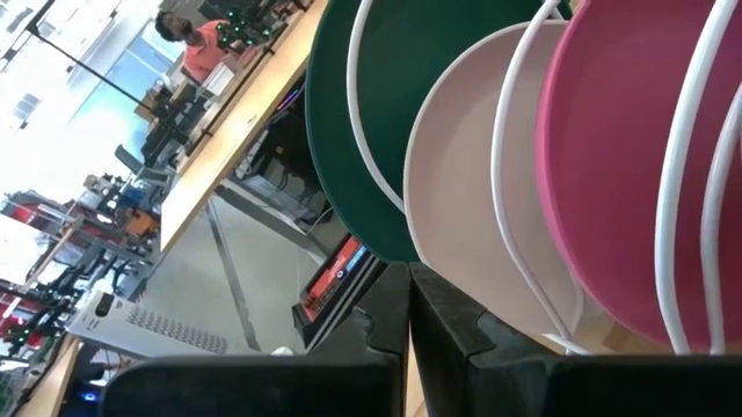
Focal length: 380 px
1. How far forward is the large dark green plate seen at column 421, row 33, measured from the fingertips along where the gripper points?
About 16.0 cm.
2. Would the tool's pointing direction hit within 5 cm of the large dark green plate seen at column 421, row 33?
no
